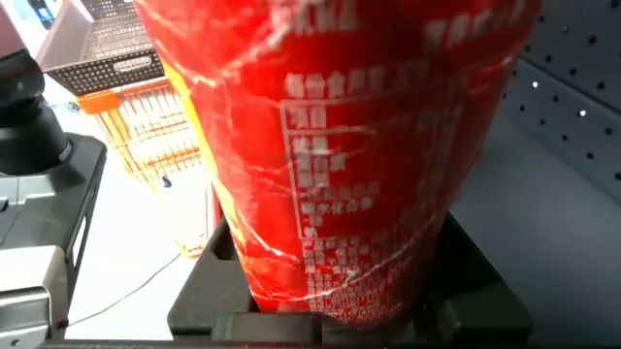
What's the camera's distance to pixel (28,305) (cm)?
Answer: 30.9cm
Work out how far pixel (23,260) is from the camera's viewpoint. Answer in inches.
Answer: 12.9in
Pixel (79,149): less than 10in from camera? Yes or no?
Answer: no
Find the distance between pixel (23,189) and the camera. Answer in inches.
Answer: 15.2in
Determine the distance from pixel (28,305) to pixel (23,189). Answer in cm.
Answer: 15.5cm
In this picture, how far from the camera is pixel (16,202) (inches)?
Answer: 15.1in
